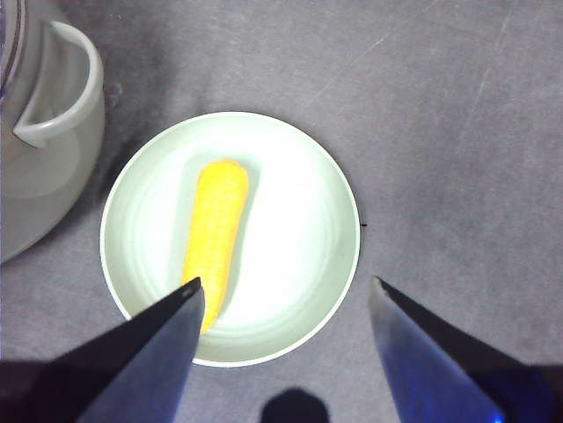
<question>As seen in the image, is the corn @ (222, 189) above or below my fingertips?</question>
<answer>The corn @ (222, 189) appears above the fingertips in the image.</answer>
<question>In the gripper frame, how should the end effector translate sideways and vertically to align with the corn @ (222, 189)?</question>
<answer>Move the gripper 5.0 centimetres to the left and 2.2 centimetres down.</answer>
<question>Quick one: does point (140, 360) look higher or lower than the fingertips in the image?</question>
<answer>Point (140, 360) is lower in the image.</answer>
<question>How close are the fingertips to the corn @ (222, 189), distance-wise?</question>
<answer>Distance is 18.0 centimetres.</answer>
